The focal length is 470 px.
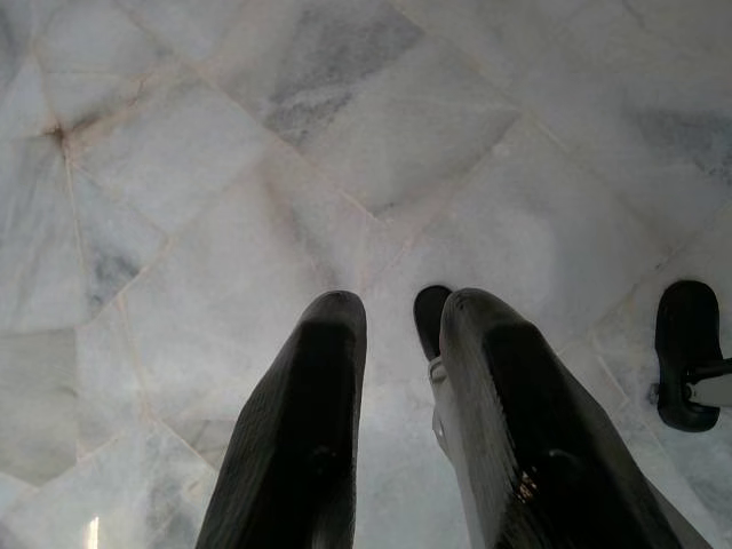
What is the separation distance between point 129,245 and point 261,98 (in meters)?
0.309

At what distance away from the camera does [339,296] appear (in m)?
0.099

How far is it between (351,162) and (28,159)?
542 mm

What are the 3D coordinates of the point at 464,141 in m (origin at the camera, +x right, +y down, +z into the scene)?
(0.135, -0.188, 0.660)

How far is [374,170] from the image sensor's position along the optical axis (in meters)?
0.678

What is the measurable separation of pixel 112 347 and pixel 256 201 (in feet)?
1.091

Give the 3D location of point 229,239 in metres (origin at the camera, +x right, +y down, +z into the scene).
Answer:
(-0.214, -0.052, 0.709)

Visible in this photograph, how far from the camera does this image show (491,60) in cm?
65.5

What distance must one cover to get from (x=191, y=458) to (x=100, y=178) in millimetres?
466

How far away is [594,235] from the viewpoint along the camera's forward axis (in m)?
0.638

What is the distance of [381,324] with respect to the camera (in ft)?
2.228

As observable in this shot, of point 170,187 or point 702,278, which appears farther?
point 170,187

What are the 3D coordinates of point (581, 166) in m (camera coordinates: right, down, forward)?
(0.292, -0.148, 0.639)

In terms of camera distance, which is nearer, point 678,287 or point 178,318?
point 678,287

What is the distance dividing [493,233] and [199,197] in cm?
44.4

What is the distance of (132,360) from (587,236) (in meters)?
0.710

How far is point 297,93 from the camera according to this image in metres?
0.693

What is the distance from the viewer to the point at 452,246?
663 mm

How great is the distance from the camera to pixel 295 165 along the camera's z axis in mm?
694

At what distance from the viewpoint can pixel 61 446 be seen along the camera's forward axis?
760 millimetres
